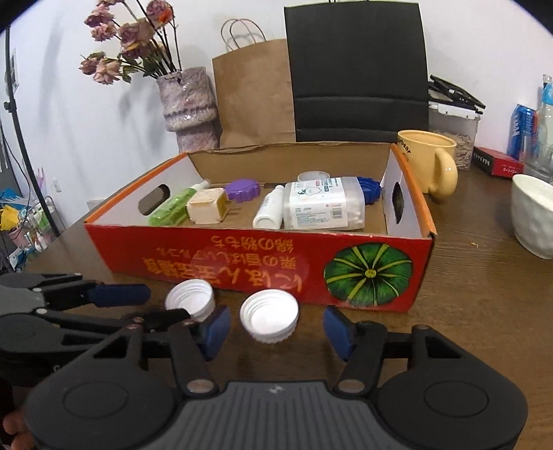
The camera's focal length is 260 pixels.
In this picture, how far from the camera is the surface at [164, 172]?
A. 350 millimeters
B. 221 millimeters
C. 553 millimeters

A. 350 millimeters

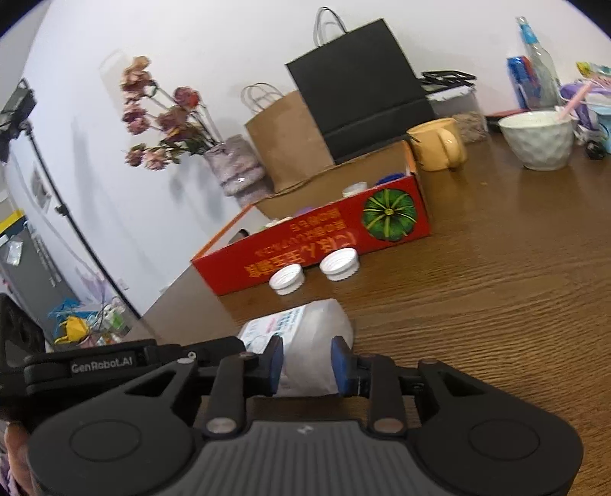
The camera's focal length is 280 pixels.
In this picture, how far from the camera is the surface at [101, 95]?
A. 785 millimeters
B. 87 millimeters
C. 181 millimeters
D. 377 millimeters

A. 785 millimeters

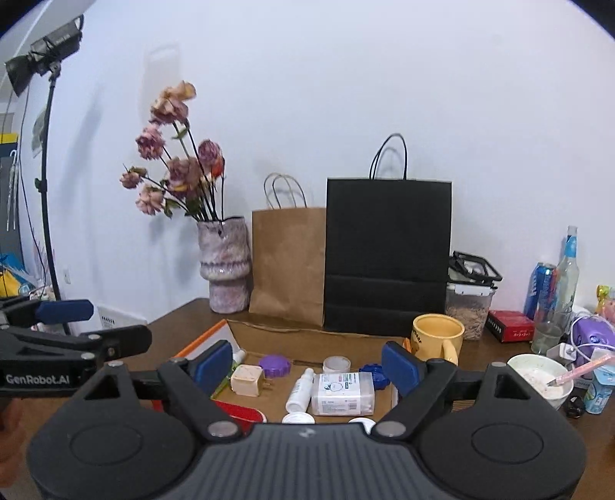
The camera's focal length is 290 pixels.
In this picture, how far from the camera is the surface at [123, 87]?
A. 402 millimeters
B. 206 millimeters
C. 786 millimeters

C. 786 millimeters

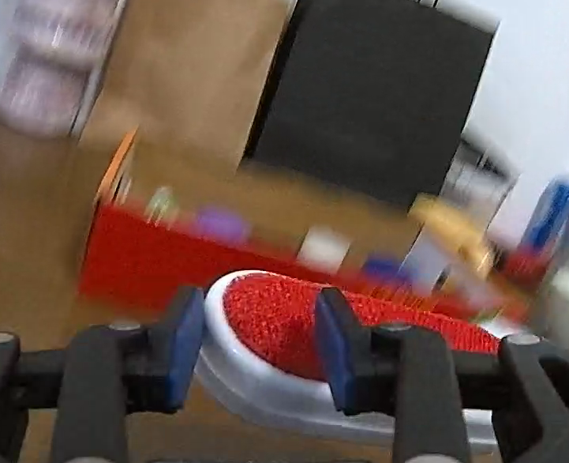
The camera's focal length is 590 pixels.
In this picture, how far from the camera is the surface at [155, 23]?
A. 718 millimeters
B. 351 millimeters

A. 718 millimeters

